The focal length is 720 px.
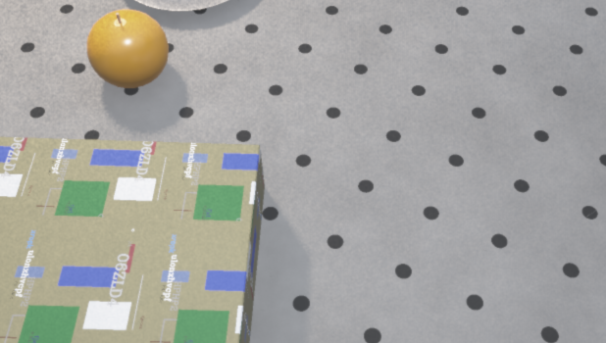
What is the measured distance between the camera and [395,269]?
0.56 m

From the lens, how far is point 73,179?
543 mm

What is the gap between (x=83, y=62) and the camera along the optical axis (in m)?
0.69

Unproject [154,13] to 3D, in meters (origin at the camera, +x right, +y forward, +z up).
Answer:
(-0.147, 0.726, 0.157)

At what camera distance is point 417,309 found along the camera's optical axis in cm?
54.3

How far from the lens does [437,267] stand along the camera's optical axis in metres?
0.56

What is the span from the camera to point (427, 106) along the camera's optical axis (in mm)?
654

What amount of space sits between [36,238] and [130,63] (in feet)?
0.60

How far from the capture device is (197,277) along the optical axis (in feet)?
1.63

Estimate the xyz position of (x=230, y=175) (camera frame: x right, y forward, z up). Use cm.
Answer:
(-5.3, 54.2, -0.3)

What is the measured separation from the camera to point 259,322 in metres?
0.54

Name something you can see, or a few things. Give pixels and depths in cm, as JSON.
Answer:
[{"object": "box", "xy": [105, 264], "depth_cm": 50.3}]
